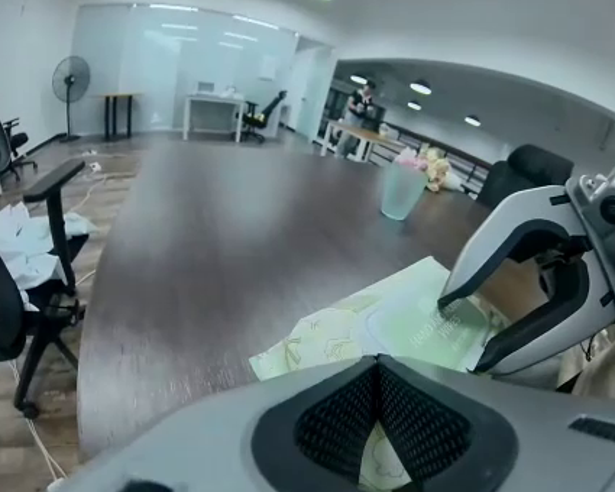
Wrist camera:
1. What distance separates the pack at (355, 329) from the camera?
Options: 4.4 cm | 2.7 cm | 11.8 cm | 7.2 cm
11.8 cm
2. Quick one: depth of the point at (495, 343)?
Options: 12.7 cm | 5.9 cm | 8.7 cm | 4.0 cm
8.7 cm
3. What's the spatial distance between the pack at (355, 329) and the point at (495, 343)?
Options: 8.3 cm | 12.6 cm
8.3 cm
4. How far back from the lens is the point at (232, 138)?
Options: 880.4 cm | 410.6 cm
410.6 cm
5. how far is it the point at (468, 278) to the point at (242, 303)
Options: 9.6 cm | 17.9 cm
17.9 cm
